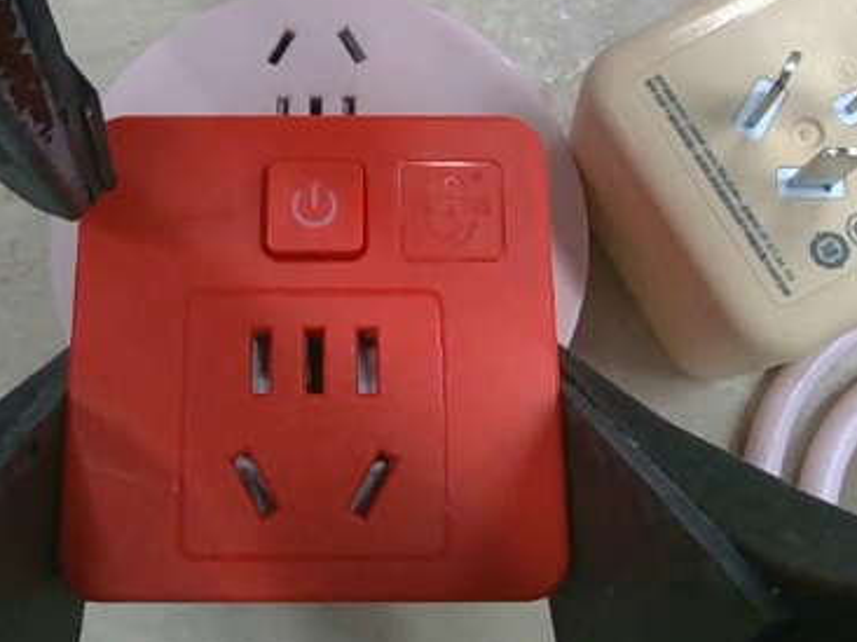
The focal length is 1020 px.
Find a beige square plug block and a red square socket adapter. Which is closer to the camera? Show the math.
Beige square plug block: pixel (771, 244), depth ≈ 15.1 cm
Red square socket adapter: pixel (317, 380), depth ≈ 12.2 cm
Depths: 12.2 < 15.1
Closer to the camera: red square socket adapter
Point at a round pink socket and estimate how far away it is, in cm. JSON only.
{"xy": [359, 48], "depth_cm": 19.6}
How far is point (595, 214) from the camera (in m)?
0.188
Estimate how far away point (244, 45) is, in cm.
19.8
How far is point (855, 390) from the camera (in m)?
0.198
